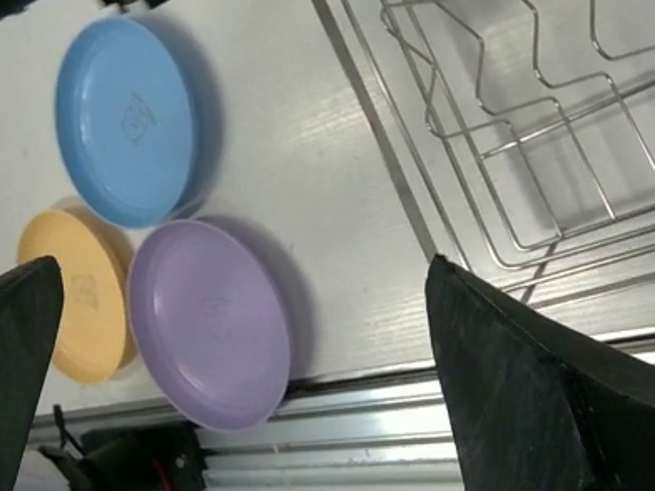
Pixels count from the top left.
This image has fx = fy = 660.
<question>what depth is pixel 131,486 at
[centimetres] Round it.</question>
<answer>about 68 cm</answer>
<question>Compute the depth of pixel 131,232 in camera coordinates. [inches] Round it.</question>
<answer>about 26 in</answer>
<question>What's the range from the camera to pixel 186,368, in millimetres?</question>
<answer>about 643 mm</answer>
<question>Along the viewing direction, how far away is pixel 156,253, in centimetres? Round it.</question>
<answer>about 62 cm</answer>
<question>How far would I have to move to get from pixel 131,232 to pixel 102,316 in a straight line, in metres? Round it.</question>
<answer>about 0.12 m</answer>
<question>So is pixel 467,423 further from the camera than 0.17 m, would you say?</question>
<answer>nope</answer>
